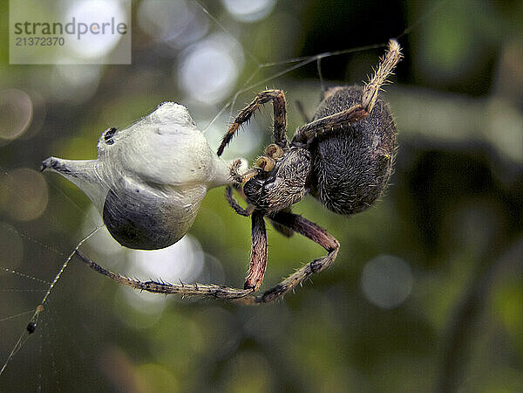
Question: how far away is the spot at (455,265) from the camera in this shot
Round it. Reply in plain English.
Answer: I'd estimate 4 inches.

Question: what depth is the spot at (515,222) at
Round it. Reply in plain English.
Answer: Depth: 4 inches.

Question: Tell me if the spider at (302,170) is farther away than the spot at (448,292). Answer yes or no.
Answer: no

